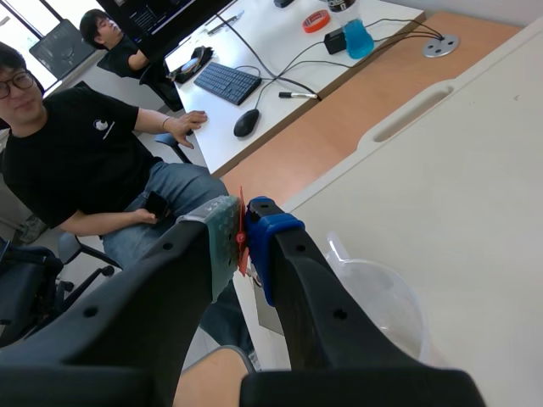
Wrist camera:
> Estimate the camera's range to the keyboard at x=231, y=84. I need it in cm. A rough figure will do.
about 113 centimeters
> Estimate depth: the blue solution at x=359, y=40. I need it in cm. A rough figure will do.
about 84 centimeters
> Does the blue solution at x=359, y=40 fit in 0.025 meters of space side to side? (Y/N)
N
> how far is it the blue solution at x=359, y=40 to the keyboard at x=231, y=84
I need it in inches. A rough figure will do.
about 18 inches
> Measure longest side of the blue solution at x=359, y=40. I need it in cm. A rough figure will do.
about 9 centimeters
